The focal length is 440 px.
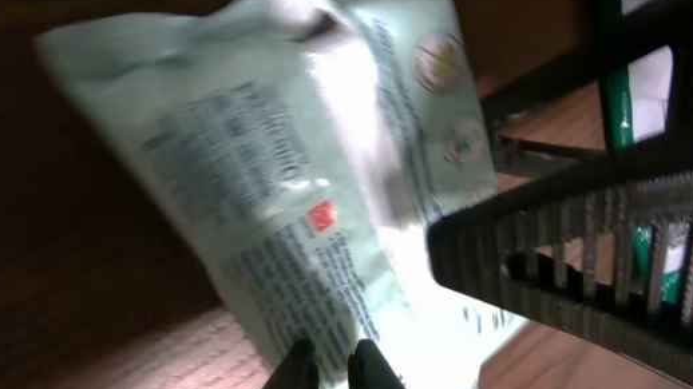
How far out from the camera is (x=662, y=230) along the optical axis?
0.074 metres

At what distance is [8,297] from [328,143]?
0.072 metres

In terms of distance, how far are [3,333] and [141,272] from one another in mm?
28

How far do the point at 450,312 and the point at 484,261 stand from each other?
0.035 meters

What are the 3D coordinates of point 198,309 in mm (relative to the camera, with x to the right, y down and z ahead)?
(-37, 28, 105)

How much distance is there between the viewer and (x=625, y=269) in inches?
3.19

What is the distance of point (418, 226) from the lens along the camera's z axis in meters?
0.106

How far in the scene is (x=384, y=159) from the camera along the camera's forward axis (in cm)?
9.6

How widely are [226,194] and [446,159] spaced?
0.054 m

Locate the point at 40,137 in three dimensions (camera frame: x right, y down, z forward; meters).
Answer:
(-0.061, -0.012, 0.085)

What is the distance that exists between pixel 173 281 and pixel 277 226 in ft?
0.112

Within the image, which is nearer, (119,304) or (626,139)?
(119,304)

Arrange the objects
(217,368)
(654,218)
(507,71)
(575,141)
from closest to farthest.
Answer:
(654,218)
(217,368)
(507,71)
(575,141)

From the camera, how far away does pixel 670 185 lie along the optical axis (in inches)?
2.54

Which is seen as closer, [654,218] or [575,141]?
[654,218]

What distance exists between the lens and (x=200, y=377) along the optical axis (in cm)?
10.7

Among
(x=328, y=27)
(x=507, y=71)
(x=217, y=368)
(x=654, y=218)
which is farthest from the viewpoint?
(x=507, y=71)

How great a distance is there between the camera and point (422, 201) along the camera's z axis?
0.344ft

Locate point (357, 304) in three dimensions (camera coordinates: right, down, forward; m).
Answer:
(0.002, 0.025, 0.097)

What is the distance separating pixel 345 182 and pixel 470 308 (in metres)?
0.058

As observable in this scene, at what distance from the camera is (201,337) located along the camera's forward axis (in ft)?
0.348

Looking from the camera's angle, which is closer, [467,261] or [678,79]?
[467,261]

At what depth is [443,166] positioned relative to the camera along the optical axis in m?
0.107
